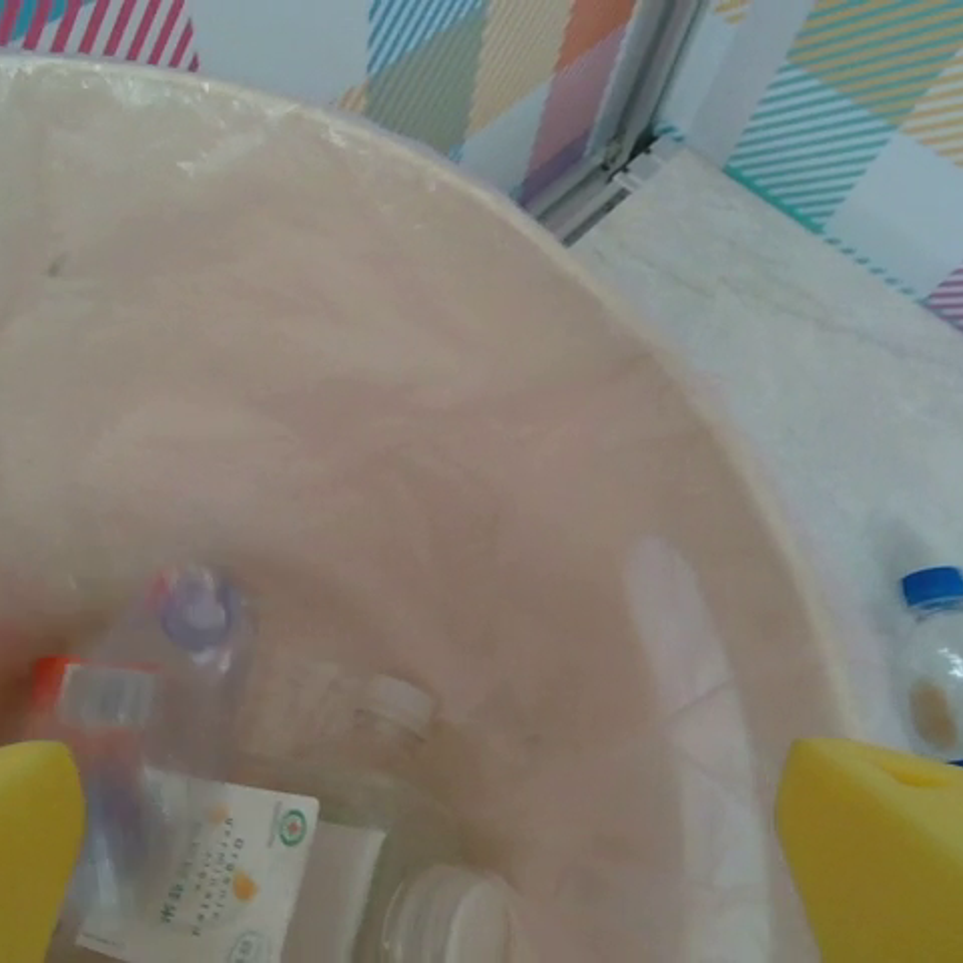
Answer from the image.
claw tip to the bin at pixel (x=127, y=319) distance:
15.3 centimeters.
